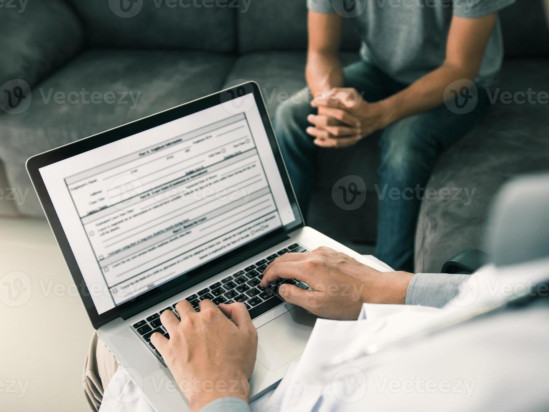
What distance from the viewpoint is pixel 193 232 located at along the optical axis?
796mm

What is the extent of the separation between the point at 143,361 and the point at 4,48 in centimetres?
141

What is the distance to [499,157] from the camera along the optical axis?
4.01 ft

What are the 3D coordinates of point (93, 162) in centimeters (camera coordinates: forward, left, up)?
(70, 28, 7)

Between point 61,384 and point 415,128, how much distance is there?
46.7 inches

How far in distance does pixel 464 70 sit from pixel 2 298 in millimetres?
1588

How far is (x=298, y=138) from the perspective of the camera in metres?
1.36

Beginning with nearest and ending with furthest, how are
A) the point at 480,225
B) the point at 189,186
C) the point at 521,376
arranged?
the point at 521,376 < the point at 189,186 < the point at 480,225

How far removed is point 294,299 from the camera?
2.29 ft

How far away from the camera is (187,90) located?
1.59m

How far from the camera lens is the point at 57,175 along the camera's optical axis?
0.67m

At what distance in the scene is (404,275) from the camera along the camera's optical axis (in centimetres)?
71

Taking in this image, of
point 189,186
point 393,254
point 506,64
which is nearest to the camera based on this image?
point 189,186

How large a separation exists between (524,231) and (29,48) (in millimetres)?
1800

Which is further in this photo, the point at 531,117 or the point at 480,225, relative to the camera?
the point at 531,117

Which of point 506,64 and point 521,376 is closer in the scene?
point 521,376

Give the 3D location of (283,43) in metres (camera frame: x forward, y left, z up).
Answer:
(1.86, -0.04, 0.67)

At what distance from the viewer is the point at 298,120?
4.51ft

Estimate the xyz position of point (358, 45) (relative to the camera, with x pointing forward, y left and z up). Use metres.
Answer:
(1.80, -0.33, 0.64)

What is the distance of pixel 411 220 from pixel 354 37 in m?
0.87

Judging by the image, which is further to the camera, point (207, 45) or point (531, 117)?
point (207, 45)

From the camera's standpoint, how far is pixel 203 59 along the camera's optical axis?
1.82m

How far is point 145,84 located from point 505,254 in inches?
59.8
